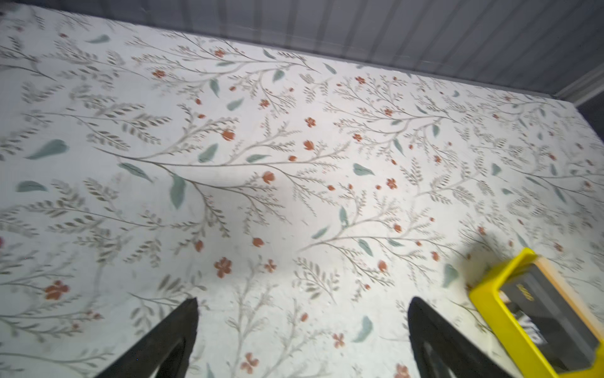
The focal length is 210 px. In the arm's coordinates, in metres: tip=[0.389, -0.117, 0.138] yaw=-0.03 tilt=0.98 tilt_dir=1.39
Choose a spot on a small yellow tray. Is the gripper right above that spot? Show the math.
Small yellow tray: at (533, 365)
Spot straight below the gripper: (271, 313)
Gap right in the picture ≈ 0.261 m
Gap up in the picture ≈ -0.045 m
Picture right, in the arm's axes = (cos(yaw), sin(yaw)) = (cos(-0.03), sin(-0.03)) = (1.000, -0.030)
Picture up, in the arm's axes = (-sin(yaw), cos(yaw)) = (0.030, 1.000)
Move = gap right × picture right + gap up × picture up = 0.261 × (1.000, -0.030) + (-0.045) × (0.030, 1.000) = (0.260, -0.053) m
Target = tip + move = (0.389, -0.117) + (0.260, -0.053) = (0.649, -0.170) m
Distance to move = √(0.260² + (-0.053)²) = 0.265 m
Lined up (within 0.02 m)? 0.265 ≥ 0.02, so no
